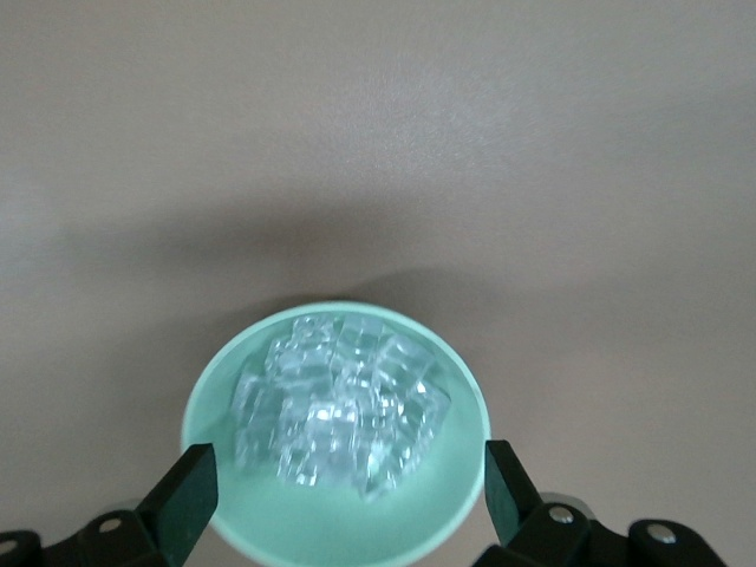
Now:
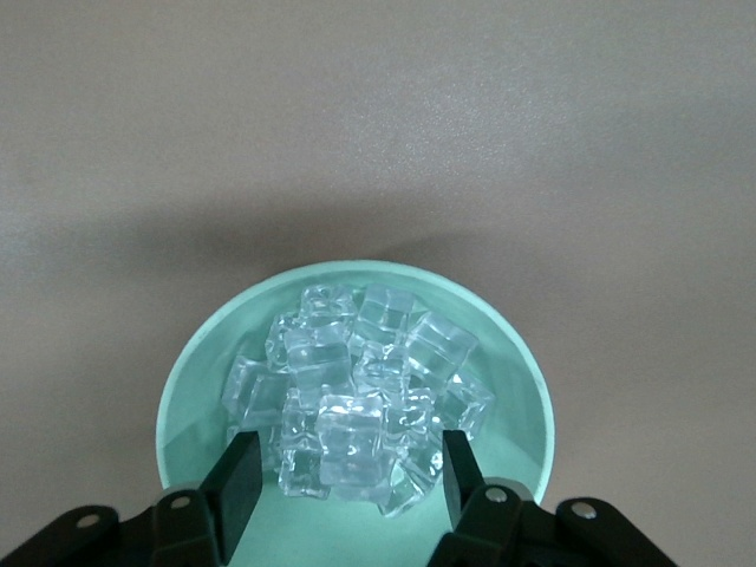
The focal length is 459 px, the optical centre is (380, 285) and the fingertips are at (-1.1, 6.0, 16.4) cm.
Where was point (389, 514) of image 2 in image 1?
[367, 498]
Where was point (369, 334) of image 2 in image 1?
[347, 354]
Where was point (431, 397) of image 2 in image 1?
[398, 403]
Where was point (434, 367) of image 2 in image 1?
[400, 379]
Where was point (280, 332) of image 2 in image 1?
[276, 354]
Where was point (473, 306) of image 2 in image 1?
[426, 337]
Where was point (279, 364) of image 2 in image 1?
[276, 379]
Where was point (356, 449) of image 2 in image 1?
[337, 447]
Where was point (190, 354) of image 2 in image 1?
[207, 377]
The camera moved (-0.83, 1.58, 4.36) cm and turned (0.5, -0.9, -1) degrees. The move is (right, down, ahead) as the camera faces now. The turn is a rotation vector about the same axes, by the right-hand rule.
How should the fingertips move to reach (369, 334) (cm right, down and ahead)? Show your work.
Same point in image 1: (347, 354)
Lens distortion: small
Without the rotation = (347, 354) rotated by (-0.5, 0.9, 1) degrees = (353, 358)
Disparity in y = 358 - 334 = 24 px
Pixels from centre = 358 - 285 = 73 px
Depth = (focal length * move down - pixels from centre * move ahead) / disparity = (459 * 1.58 - 73 * 4.36) / 24 = (725.22 - 318.28) / 24 = 406.94 / 24 = 17.0 cm
Right of the camera = (x - centre x) * depth / focal length = (369 - 380) * 17.0 / 459 = -0.4 cm
Down from the camera = (y - centre y) * depth / focal length = (334 - 285) * 17.0 / 459 = 1.8 cm
From the fingertips = (right, down, depth) - fingertips = (-0.4, 1.8, 17.0) - (-1.1, 6.0, 16.4) = (0.7, -4.2, 0.6) cm
Between the fingers? no
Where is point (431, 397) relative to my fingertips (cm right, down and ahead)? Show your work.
Same point in image 1: (398, 403)
Lens distortion: small
Without the rotation = (398, 403) rotated by (-0.5, 0.9, 1) degrees = (403, 408)
Disparity in x = 403 - 431 = -28 px
Pixels from centre = 403 - 380 = 23 px
Depth = (focal length * move right - pixels from centre * move ahead) / disparity = (459 * (-0.83) - 23 * 4.36) / (-28) = (-380.97 - 100.28) / (-28) = -481.25 / (-28) = 17.2 cm
Right of the camera = (x - centre x) * depth / focal length = (431 - 380) * 17.2 / 459 = 1.9 cm
Down from the camera = (y - centre y) * depth / focal length = (397 - 285) * 17.2 / 459 = 4.2 cm
From the fingertips = (right, down, depth) - fingertips = (1.9, 4.2, 17.2) - (-1.1, 6.0, 16.4) = (3.0, -1.8, 0.8) cm
Between the fingers? maybe
